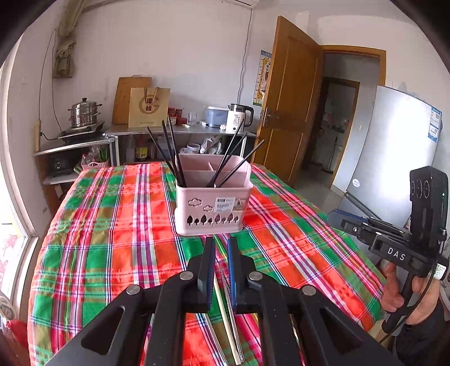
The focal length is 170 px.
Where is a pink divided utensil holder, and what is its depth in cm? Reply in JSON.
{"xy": [204, 211], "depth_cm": 32.6}
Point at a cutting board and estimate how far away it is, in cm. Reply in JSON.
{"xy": [121, 111], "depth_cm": 116.6}
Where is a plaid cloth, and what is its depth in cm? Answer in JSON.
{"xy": [111, 236], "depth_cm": 28.6}
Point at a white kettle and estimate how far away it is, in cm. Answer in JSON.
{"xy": [236, 113], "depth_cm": 122.3}
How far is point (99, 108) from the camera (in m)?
1.094
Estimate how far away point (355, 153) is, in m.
2.112
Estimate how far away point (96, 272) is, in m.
0.214
